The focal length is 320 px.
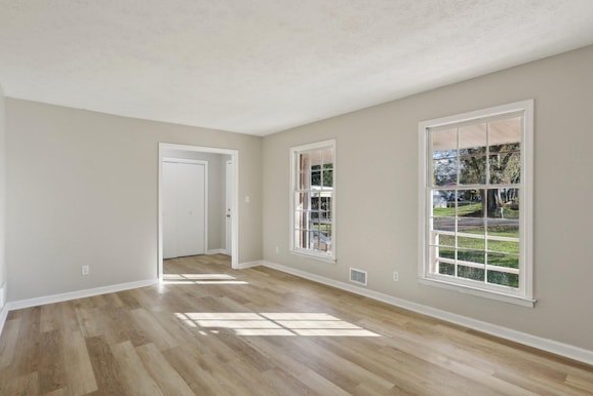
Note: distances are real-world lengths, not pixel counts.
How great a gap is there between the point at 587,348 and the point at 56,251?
570 cm

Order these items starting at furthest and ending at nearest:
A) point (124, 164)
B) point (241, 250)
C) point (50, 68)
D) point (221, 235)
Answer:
point (221, 235)
point (241, 250)
point (124, 164)
point (50, 68)

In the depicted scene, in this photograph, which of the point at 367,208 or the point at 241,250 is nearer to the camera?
the point at 367,208

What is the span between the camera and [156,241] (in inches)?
199

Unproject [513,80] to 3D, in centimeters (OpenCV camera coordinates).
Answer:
(202, -109, 297)

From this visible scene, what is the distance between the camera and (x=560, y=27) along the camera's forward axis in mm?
2285

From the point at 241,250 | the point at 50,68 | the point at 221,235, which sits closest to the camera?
the point at 50,68

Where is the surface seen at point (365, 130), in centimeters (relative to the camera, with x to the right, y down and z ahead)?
(93, -90, 432)

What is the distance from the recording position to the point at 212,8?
211 centimetres

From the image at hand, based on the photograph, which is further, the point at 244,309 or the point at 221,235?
the point at 221,235

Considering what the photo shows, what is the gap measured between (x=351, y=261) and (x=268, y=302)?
130cm

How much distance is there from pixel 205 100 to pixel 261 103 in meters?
0.68

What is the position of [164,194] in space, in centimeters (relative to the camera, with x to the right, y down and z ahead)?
(-283, -7, 694)

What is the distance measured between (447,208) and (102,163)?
4539 millimetres

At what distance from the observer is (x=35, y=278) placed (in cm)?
403

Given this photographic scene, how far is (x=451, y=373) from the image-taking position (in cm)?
240

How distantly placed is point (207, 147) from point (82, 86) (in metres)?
2.24

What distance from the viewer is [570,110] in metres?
2.65

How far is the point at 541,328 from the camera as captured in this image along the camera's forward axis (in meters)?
2.77

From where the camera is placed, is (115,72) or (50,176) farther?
(50,176)

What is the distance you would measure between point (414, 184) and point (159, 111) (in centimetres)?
354

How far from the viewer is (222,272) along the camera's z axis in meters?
5.74

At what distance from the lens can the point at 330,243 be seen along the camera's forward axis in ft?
16.3
